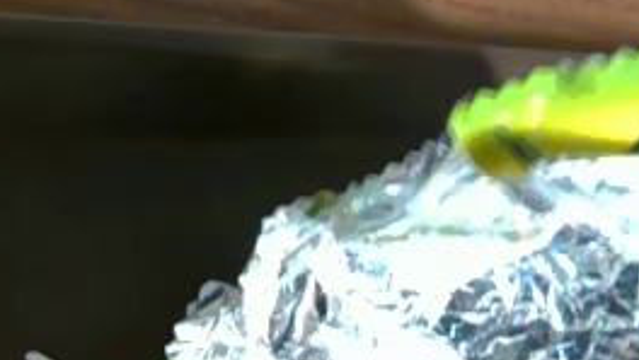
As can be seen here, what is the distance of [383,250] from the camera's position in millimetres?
94

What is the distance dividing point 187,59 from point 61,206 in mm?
29

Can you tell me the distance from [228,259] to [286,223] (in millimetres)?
33

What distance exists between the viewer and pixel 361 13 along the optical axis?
149mm

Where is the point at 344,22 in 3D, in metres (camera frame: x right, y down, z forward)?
(0.004, -0.029, 0.147)

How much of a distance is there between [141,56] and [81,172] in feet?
0.067

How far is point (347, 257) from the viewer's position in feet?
0.306

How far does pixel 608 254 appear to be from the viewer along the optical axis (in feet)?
0.342

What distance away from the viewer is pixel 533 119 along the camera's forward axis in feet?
0.335

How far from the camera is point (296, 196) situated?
0.134 metres

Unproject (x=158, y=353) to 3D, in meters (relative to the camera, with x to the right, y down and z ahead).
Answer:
(-0.025, 0.026, 0.119)

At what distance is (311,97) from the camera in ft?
0.433

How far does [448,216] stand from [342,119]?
0.045 m

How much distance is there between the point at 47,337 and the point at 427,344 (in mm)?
55

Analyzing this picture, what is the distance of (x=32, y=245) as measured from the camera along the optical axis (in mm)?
113

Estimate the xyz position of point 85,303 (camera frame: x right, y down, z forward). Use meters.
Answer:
(-0.035, 0.018, 0.115)

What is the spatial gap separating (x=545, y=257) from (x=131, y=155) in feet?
0.207

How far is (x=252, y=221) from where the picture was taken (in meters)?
0.130
